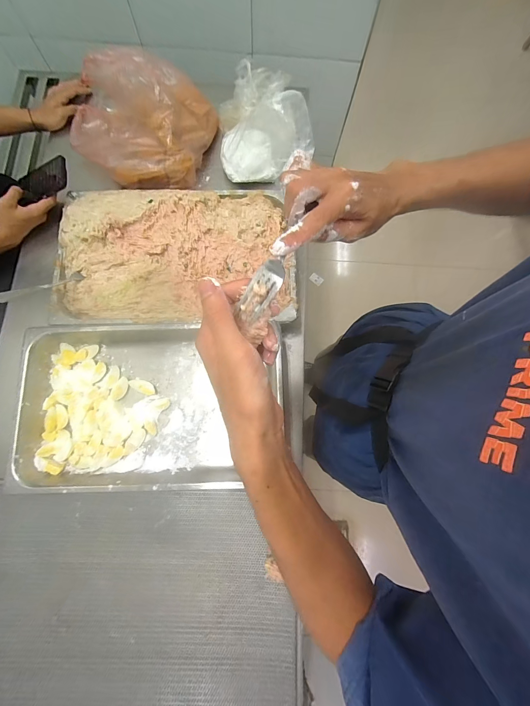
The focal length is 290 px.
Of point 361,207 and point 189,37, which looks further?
point 189,37

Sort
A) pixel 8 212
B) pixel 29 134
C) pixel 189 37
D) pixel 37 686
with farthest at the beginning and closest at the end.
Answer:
pixel 189 37
pixel 29 134
pixel 8 212
pixel 37 686

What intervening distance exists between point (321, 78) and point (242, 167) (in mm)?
929

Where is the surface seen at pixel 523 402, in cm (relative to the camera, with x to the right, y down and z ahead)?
(16.8, 3.2, 18.8)

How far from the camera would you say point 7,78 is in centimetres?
129.3

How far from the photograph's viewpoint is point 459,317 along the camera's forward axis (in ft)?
1.079

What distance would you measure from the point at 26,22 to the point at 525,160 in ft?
6.060

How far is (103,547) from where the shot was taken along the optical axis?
0.576 meters

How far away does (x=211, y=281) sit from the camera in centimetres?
22.8

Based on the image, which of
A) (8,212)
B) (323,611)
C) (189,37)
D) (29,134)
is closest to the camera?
(323,611)

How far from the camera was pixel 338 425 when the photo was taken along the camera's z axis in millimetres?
483

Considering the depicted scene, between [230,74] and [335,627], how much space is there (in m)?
1.827

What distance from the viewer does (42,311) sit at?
2.159 feet

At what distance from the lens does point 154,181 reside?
0.730 m

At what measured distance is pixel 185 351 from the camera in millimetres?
662

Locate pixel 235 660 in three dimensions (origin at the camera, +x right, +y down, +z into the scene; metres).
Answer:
(-0.056, 0.586, 0.552)

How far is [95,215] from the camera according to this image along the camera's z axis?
649mm

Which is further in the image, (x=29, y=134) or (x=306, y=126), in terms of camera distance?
(x=29, y=134)

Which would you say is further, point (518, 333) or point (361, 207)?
point (361, 207)

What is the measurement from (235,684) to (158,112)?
1199 millimetres

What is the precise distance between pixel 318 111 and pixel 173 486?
169.4 centimetres

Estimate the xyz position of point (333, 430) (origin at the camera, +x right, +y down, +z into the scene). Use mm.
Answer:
(117, 134, 496)

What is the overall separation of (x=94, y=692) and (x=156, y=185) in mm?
1074
